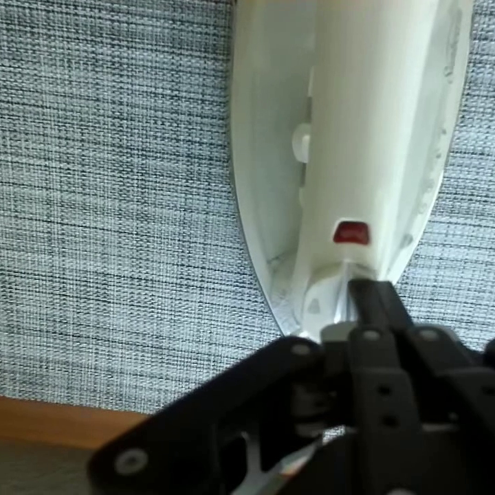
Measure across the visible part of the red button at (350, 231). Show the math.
Real span ≈ 1.2 cm
Edges: (336, 231), (369, 233)
Span in pixels = √((369 − 336)² + (233 − 231)²) = 33 px
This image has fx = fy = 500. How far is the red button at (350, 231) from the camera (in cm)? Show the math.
Distance from the camera = focal length × real span / span in pixels = 500 × 1.2 / 33 = 18.2 cm
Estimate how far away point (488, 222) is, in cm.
28.8
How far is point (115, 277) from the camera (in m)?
0.310
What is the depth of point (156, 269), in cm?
30.7
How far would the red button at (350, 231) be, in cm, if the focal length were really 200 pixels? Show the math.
Distance from the camera = focal length × real span / span in pixels = 200 × 1.2 / 33 = 7.3 cm
